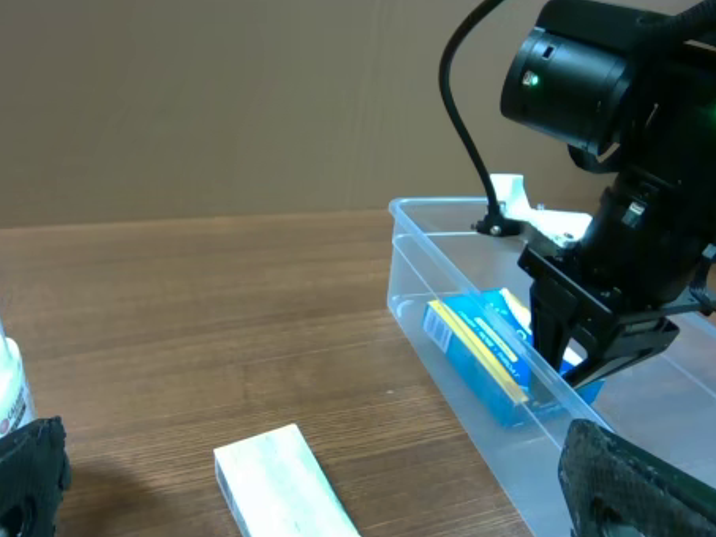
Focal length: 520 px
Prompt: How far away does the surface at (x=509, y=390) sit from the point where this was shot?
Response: 29.5 centimeters

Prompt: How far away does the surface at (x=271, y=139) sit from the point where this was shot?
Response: 57.9 centimeters

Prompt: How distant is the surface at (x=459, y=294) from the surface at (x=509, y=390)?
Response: 7.6 centimeters

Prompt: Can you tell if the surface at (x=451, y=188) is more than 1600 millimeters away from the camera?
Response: no

